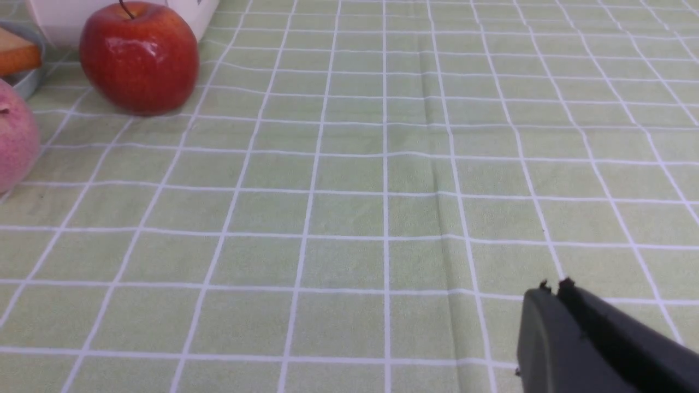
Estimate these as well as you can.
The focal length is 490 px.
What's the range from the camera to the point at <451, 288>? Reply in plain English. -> Around 26.3 cm.
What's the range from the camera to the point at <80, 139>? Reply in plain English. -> Around 36.0 cm.
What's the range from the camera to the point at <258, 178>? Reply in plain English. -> Around 32.9 cm.
